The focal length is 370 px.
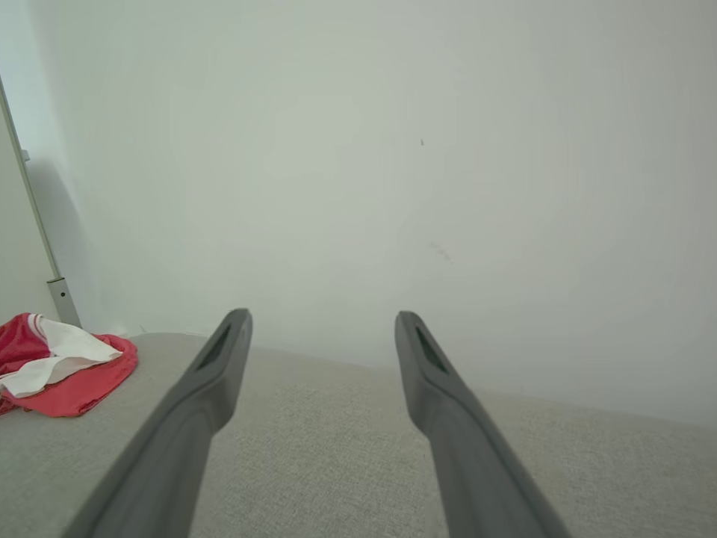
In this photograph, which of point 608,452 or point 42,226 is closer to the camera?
point 608,452

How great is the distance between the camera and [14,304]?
2.757 ft

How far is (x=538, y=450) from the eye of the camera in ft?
0.887

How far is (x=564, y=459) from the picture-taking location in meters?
0.262

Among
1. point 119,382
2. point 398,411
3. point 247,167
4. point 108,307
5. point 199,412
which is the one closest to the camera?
point 199,412

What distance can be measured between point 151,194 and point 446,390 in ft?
2.994

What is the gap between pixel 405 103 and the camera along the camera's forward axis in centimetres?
52.8

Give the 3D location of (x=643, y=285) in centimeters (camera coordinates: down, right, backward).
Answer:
(2.1, 34.7, -47.1)

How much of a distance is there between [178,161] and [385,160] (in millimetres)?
468

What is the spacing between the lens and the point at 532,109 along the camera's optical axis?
0.466 meters

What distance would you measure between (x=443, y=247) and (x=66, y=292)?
997mm

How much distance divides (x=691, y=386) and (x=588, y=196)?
275 millimetres

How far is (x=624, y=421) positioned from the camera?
1.002 feet

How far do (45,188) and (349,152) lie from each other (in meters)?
1.007

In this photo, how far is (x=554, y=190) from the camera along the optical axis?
0.481 metres

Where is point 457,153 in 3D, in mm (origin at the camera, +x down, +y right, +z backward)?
(-158, 134, -516)

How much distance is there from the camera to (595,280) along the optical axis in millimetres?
492

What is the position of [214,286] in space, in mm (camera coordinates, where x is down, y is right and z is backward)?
(42, -329, -814)

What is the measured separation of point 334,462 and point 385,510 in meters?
0.051

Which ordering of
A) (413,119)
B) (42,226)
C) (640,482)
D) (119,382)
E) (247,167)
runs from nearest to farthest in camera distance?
(640,482)
(119,382)
(413,119)
(247,167)
(42,226)

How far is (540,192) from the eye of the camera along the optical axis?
48.8 cm

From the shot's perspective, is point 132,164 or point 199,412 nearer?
point 199,412

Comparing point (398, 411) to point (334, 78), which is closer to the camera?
point (398, 411)
